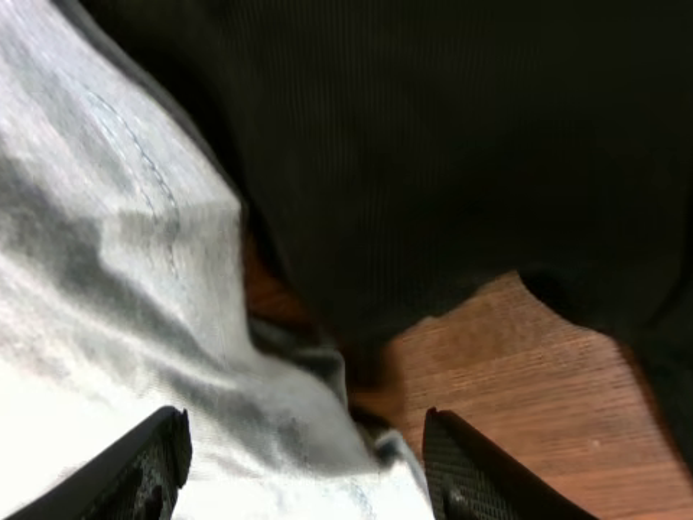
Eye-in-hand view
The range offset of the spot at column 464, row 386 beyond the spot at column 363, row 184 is 25 millimeters.
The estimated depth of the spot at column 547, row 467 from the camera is 120 millimeters.
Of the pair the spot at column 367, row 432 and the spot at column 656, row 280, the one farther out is the spot at column 367, row 432.
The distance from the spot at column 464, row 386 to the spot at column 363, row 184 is 56 millimeters.
